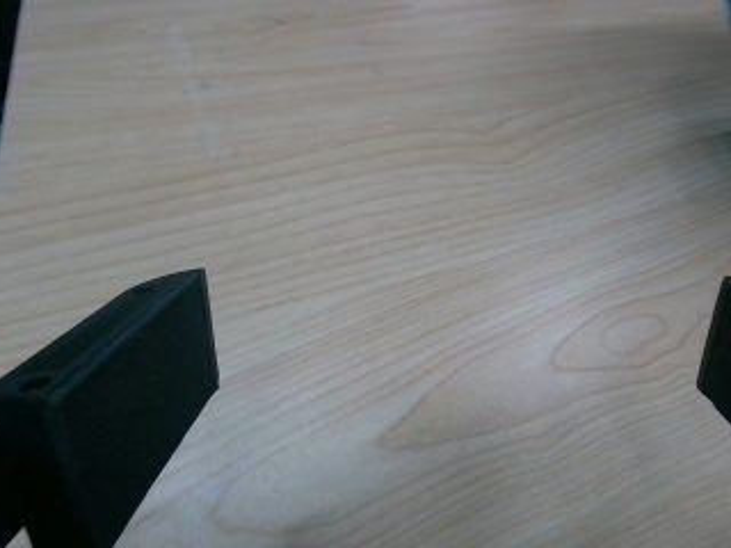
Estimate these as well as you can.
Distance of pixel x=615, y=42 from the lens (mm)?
305 millimeters
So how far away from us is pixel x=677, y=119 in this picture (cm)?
24.0 centimeters
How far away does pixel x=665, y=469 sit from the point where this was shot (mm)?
122 millimeters
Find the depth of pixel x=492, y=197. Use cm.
19.7 centimeters
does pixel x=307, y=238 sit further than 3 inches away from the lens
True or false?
True
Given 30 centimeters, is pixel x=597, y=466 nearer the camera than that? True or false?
True
